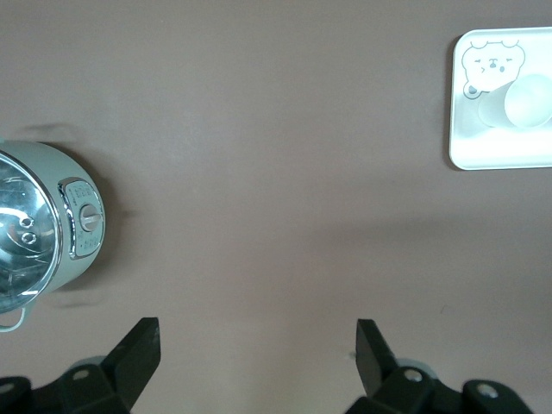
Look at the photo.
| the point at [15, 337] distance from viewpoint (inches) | 24.3 |
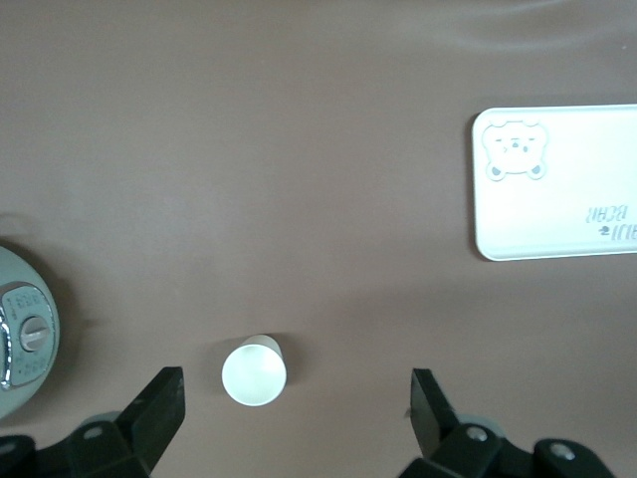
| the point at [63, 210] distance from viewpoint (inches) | 20.7 |
